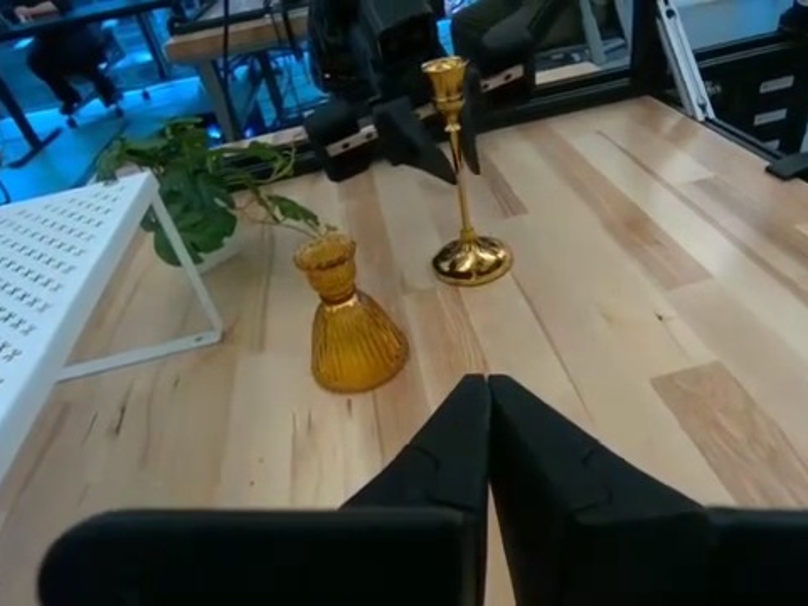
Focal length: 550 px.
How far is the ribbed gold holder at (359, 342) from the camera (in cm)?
36.4
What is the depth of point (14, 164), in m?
3.614
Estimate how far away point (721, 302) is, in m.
0.381
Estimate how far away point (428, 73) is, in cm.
36.5
